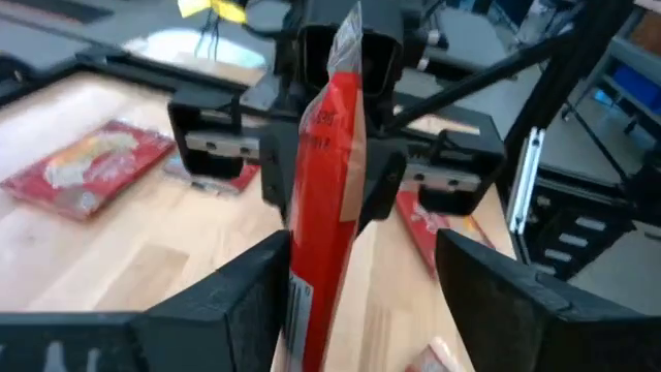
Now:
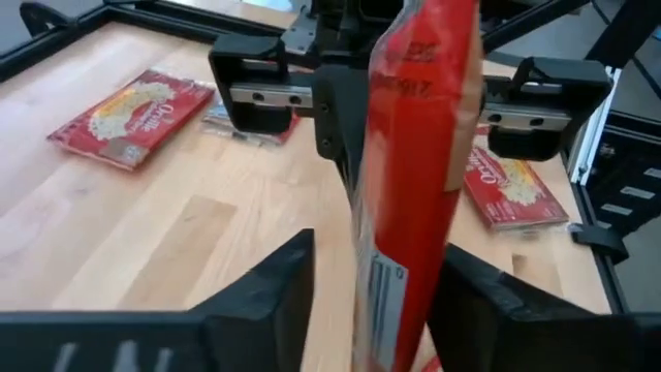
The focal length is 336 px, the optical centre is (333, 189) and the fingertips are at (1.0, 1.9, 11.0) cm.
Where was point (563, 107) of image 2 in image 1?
[473, 172]
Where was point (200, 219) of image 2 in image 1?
[151, 267]
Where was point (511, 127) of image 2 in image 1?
[434, 186]
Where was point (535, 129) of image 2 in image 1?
[453, 189]
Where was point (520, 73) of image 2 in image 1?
[437, 141]
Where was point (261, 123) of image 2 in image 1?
[212, 170]
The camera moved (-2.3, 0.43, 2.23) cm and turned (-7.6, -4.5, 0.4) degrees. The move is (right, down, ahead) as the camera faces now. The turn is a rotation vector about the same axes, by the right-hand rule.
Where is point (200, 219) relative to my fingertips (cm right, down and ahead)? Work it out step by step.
In image 1: (151, 267)
Lens distortion: small, but the parallax is too slight for a reliable depth
Estimated depth ≈ 32.1 cm
Right of the camera = (x − centre x) × depth / focal length = (200 − 333) × 32.1 / 336 = -12.7 cm
Down from the camera = (y − centre y) × depth / focal length = (219 − 189) × 32.1 / 336 = 2.9 cm
From the fingertips = (right, down, depth) − fingertips = (-12.7, 2.9, 32.1) − (1.0, 1.9, 11.0) = (-13.7, 1.0, 21.1) cm
Would the fingertips close on that exact spot? no
